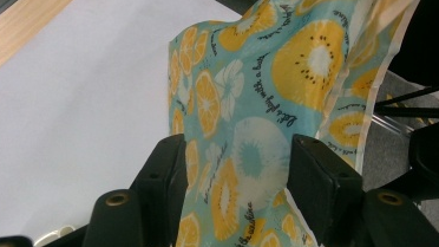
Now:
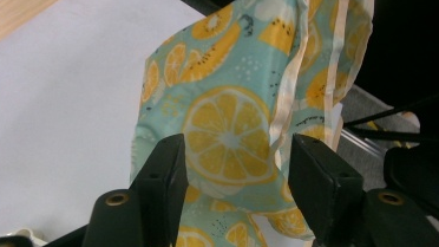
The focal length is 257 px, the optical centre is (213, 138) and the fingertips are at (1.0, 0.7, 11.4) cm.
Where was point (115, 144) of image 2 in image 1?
[144, 141]
